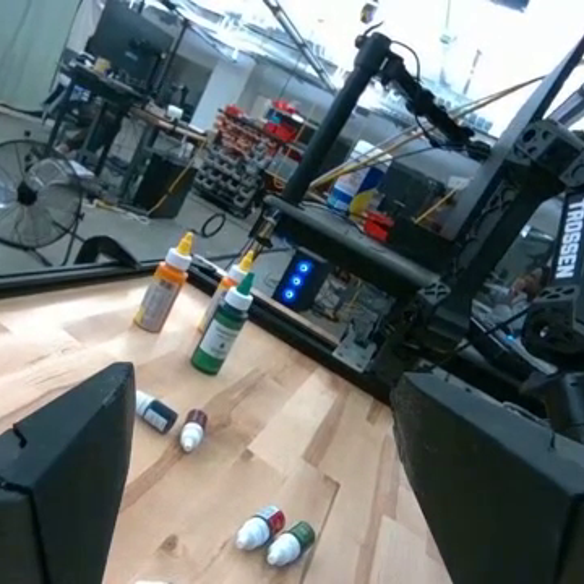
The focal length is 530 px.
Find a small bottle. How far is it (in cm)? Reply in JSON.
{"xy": [172, 270], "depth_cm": 60.3}
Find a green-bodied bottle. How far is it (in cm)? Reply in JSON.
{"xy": [229, 318], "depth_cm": 56.7}
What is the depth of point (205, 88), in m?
4.656
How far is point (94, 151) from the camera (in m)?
3.732
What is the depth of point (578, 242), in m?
0.535
